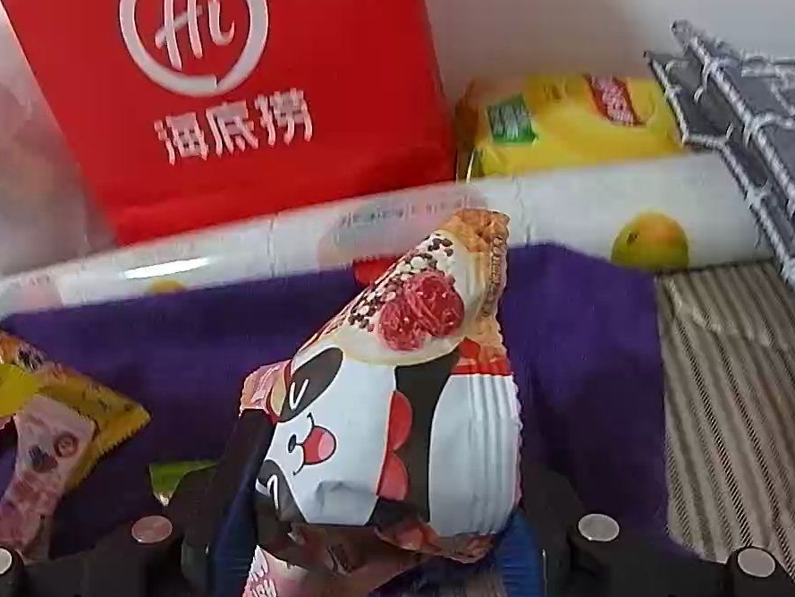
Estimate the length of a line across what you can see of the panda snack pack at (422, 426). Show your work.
Actual size ≈ 4.6 cm
Edges: (270, 427), (520, 426)
Size in the image = sqrt((520 - 270)^2 + (427 - 426)^2) = 250 px
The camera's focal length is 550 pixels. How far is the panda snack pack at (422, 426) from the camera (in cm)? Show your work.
Depth = focal length * actual size / size in the image = 550 * 4.6 / 250 = 10.1 cm
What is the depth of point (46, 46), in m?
0.25
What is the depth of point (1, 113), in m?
0.31
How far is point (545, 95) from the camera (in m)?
0.32
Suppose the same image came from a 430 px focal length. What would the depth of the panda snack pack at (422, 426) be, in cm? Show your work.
Depth = focal length * actual size / size in the image = 430 * 4.6 / 250 = 7.9 cm
